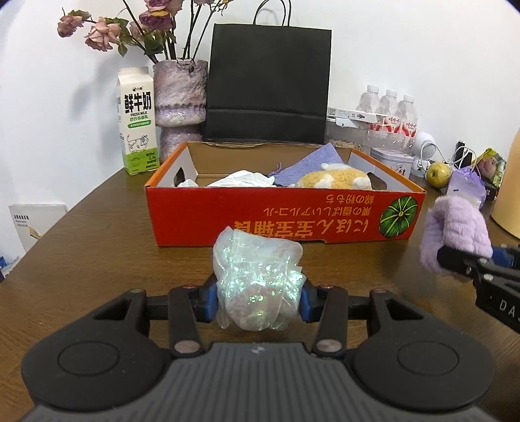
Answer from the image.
**Question:** Imagine wiping the image blank with a sideways stroke beginning at the left border. Does the milk carton seen at (136,121) vanish ahead of the centre point?
**Answer:** yes

**Question:** If this photo were cut into a left photo and a right photo, which one, left or right, would the milk carton seen at (136,121) mostly fit into?
**Answer:** left

